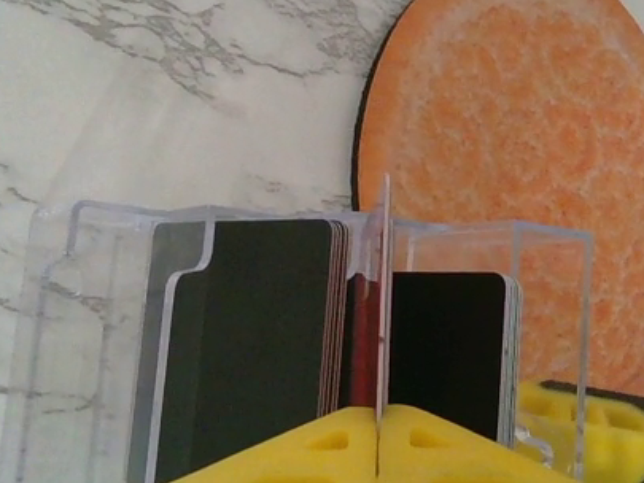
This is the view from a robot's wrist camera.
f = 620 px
(1) Along the viewing direction, how far away is the orange plate at (x=533, y=140)? I need it in cm. Reply in plain English.
Solution: In this image, the depth of the orange plate at (x=533, y=140) is roughly 25.9 cm.
(2) Estimate the camera's range to point (x=62, y=169). I need it in cm. Reply in plain English.
Solution: Seen from the camera, point (x=62, y=169) lies at a depth of 17.6 cm.
(3) Does the gap between the lens and point (x=622, y=380) exceed 10 cm?
Solution: yes
(4) Which one is closer up, point (x=589, y=428) or point (x=328, y=269)? Reply in plain English.
Solution: Of point (x=589, y=428) and point (x=328, y=269), the one in front from the camera's view is point (x=328, y=269).
(5) Next, the distance between the orange plate at (x=533, y=140) and point (x=158, y=127). I need it in cm. Reply in plain English.
Solution: From the orange plate at (x=533, y=140) to point (x=158, y=127) it is 15.5 cm.
(6) Which of the two, point (x=385, y=459) or point (x=570, y=88), is further from the camera? Reply in plain English.
Solution: Comparing point (x=385, y=459) with point (x=570, y=88), the object at greater depth is point (x=570, y=88).
